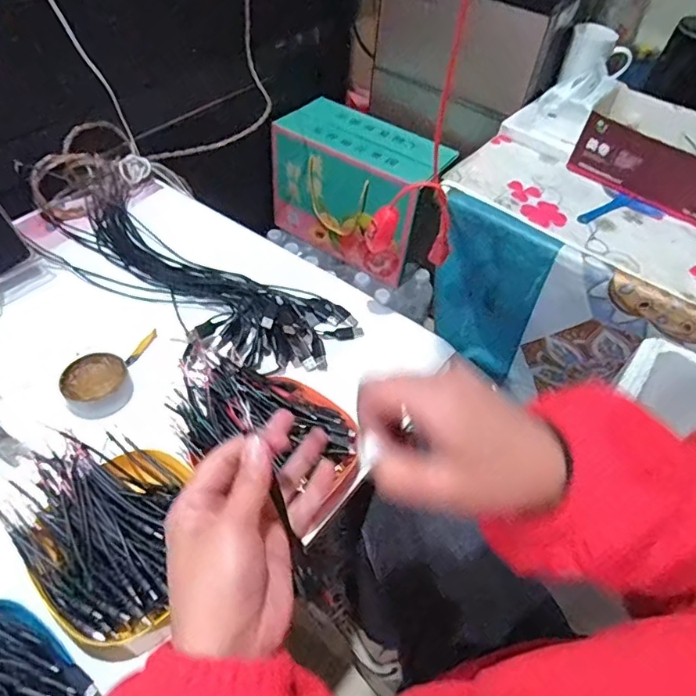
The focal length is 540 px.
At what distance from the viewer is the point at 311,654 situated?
2.750ft

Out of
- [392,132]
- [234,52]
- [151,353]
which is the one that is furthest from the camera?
[392,132]

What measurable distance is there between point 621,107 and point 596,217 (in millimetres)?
228

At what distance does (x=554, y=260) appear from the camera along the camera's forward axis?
0.732 m

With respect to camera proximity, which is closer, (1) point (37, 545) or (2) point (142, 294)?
(1) point (37, 545)

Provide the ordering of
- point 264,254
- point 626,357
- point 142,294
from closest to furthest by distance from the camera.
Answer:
point 142,294 → point 264,254 → point 626,357

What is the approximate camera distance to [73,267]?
659 millimetres

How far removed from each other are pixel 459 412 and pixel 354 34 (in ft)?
3.266

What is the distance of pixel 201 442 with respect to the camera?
0.480m

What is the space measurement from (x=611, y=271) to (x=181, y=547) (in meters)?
0.635

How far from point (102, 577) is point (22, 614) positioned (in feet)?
0.185

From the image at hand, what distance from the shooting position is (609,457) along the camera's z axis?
297 millimetres

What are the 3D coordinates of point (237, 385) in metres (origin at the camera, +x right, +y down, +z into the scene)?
(-0.106, 0.036, 0.512)

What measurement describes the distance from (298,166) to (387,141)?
0.580 feet

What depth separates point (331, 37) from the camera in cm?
101.2

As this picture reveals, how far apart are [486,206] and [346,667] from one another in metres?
0.741

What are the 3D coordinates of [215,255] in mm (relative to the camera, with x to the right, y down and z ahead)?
(-172, -120, 697)

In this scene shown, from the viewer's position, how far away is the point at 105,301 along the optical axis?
0.632 meters

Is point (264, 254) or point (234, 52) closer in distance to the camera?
point (264, 254)

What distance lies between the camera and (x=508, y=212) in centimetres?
76.6

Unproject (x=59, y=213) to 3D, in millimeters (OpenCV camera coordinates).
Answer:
(-394, -183, 731)

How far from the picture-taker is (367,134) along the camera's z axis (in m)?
1.022

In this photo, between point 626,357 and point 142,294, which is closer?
point 142,294
